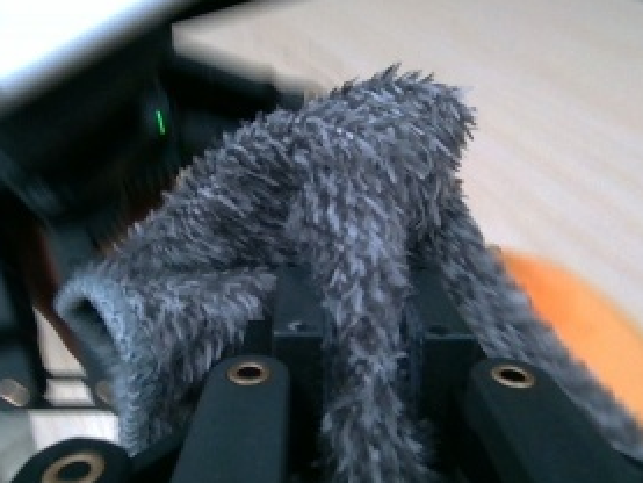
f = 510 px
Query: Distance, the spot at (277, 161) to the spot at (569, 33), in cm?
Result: 45.7 cm
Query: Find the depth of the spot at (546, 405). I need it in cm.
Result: 6.4 cm
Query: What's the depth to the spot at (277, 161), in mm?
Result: 92 mm
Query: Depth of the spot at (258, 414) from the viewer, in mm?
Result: 61 mm
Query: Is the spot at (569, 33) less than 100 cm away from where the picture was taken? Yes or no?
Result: Yes
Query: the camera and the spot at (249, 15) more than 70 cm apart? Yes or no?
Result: No
